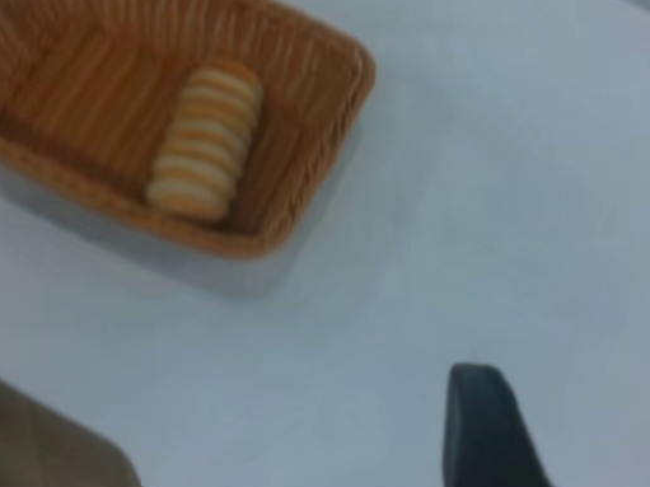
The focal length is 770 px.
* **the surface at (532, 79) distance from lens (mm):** 680
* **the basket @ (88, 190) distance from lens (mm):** 496
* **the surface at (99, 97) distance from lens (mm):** 610
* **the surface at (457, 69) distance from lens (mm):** 675
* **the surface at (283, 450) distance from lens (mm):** 539
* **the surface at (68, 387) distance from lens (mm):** 536
